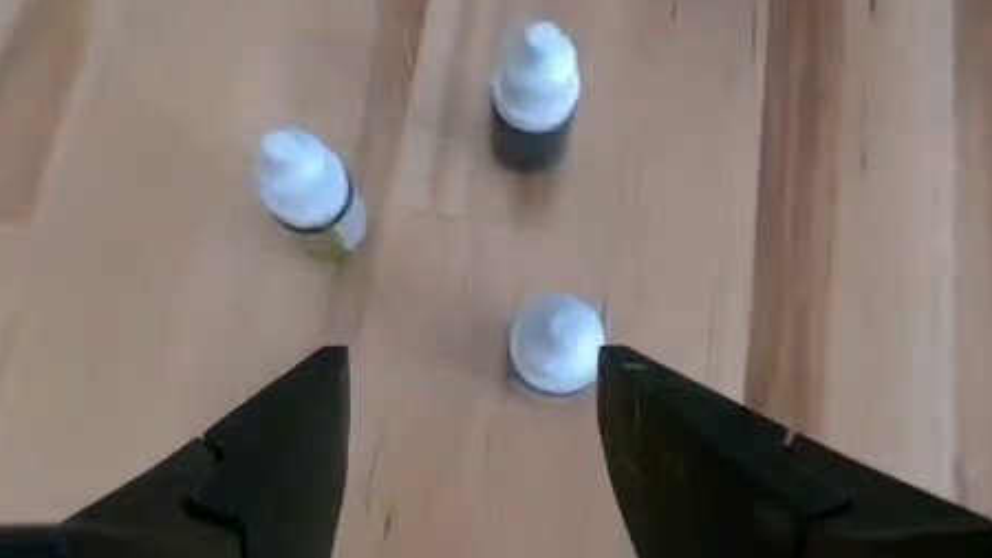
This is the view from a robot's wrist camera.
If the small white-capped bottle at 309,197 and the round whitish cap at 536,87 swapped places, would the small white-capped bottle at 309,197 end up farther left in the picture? no
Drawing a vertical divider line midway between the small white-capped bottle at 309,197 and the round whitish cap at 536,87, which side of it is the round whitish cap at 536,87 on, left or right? right
